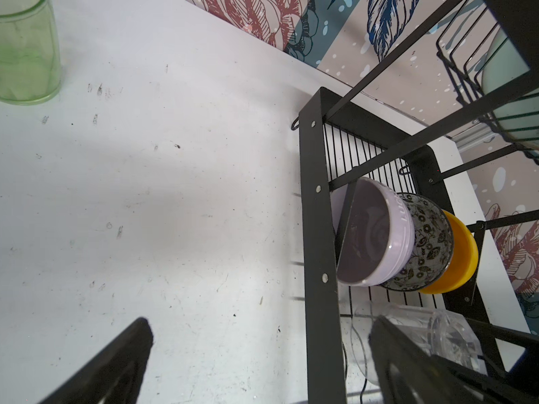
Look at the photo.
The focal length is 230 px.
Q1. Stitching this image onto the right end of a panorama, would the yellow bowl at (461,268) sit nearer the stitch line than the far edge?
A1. no

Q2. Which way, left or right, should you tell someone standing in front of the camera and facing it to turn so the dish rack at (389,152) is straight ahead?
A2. left

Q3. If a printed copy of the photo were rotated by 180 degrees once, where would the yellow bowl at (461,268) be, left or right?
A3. left

